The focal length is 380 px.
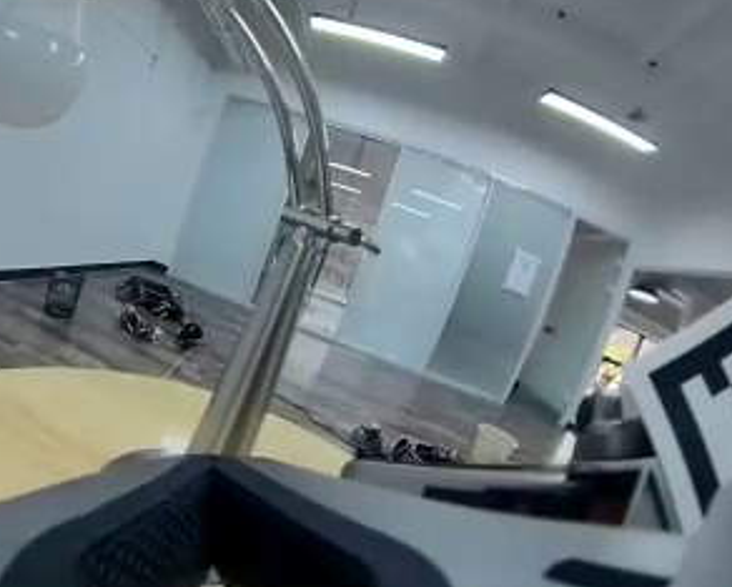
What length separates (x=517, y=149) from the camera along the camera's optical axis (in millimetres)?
4492

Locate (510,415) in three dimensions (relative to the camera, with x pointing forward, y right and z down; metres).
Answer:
(4.444, 1.659, 1.336)

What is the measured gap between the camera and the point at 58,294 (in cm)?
177.4

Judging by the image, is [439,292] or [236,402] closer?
[236,402]

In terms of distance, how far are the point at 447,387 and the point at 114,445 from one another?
4503 millimetres

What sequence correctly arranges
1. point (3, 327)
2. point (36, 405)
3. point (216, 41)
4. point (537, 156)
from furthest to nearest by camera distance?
point (537, 156)
point (216, 41)
point (3, 327)
point (36, 405)

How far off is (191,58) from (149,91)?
0.868 m

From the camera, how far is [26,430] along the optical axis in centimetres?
22.6

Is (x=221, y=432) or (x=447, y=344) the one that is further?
(x=447, y=344)

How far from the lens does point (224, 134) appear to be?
406.7cm

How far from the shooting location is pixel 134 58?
2.373m

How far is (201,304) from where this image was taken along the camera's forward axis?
11.424 feet

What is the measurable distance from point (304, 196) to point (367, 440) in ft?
6.932

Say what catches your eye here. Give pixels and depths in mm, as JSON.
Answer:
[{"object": "pole", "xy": [266, 299], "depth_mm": 211}]

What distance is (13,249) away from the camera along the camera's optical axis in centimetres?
176.2

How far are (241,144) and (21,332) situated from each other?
11.184ft

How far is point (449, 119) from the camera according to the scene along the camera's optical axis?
14.325ft

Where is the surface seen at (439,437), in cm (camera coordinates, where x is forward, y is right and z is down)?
(285.6, 57.1, 103.3)
